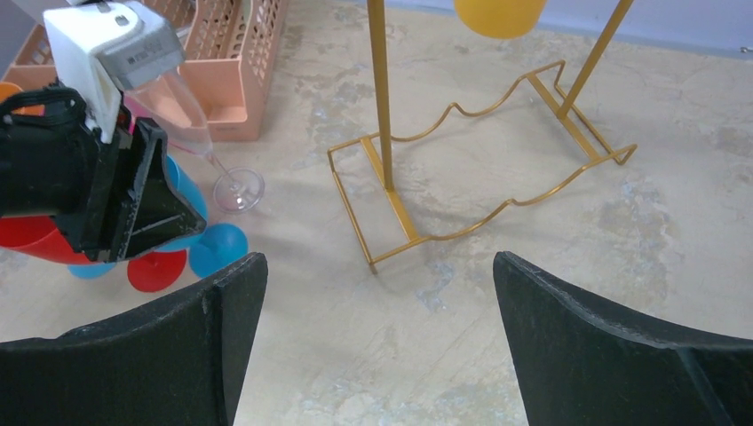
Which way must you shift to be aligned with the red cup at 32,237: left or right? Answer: left
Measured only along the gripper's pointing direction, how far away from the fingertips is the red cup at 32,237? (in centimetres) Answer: 12.0
